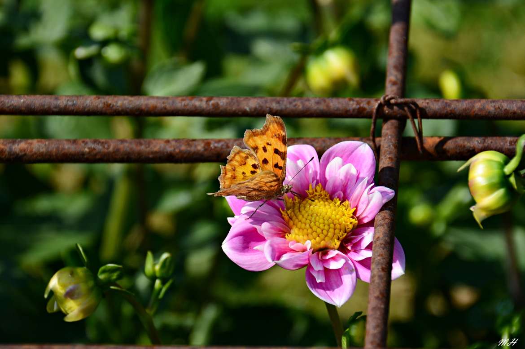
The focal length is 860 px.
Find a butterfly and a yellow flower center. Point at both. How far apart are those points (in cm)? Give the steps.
Butterfly: pixel (257, 164), depth ≈ 47.1 cm
Yellow flower center: pixel (318, 219), depth ≈ 47.6 cm
Offset across the image ≈ 4.5 cm
Depth offset = 47.6 - 47.1 = 0.5 cm
Total distance = sqrt(offset across the image^2 + depth offset^2) = sqrt(4.5^2 + 0.5^2) = 4.5 cm
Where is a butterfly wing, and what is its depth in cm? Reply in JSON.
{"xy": [255, 187], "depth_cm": 45.5}
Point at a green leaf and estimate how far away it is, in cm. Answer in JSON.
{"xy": [173, 78], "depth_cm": 78.4}
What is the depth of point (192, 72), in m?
0.78
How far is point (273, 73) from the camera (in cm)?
91.5
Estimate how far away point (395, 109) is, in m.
0.49
